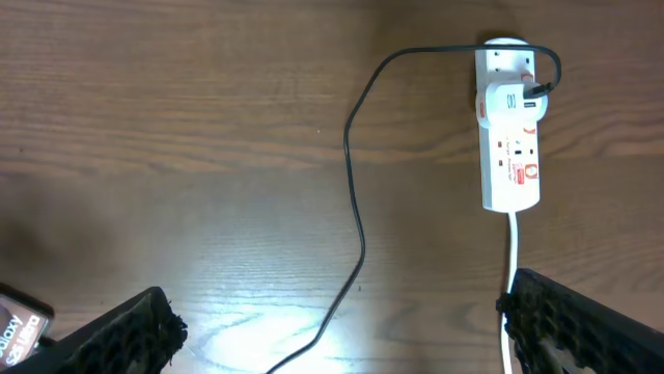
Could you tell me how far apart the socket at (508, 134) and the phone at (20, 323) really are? 62.2 centimetres
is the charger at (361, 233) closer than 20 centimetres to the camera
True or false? False
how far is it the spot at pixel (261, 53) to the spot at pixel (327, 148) 13.8 centimetres
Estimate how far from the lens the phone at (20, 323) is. 39.7 centimetres
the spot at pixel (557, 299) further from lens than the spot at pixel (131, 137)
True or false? False
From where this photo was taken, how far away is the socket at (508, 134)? 39.8 centimetres
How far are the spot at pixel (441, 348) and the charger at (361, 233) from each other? 18.3 centimetres
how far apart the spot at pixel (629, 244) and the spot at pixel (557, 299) 50.7 centimetres
